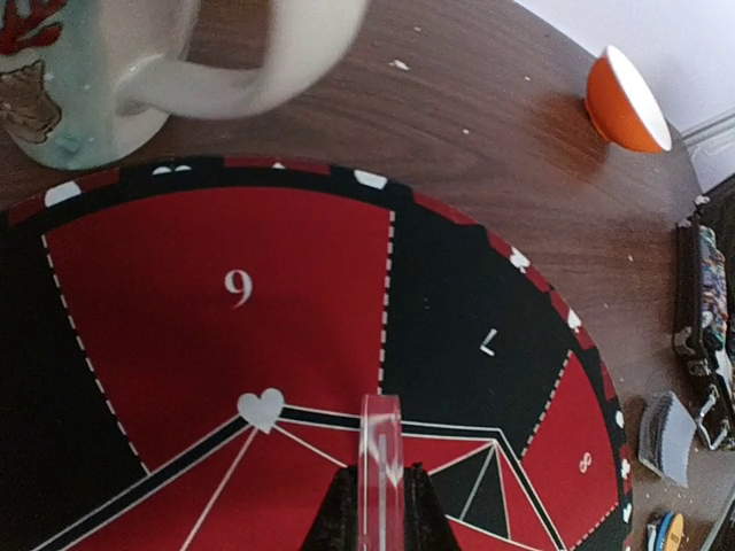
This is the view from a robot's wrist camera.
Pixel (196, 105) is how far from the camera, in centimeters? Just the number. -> 6.8
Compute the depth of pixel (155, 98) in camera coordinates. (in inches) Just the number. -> 3.0
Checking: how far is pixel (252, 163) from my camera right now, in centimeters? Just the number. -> 14.1
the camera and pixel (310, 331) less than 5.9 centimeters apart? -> no
